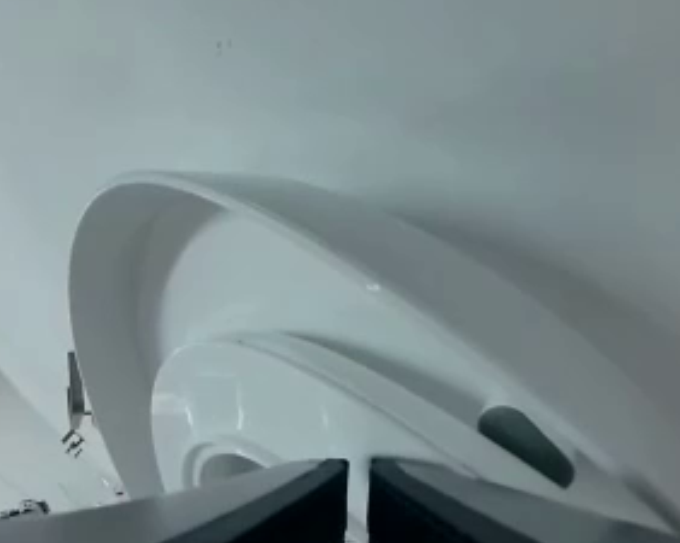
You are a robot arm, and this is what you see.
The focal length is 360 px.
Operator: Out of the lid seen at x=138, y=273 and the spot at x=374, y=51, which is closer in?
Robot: The spot at x=374, y=51 is closer to the camera.
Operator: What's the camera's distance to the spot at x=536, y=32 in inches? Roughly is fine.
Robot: Depth: 4 in.
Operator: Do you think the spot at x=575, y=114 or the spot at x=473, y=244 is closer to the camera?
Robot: The spot at x=575, y=114.
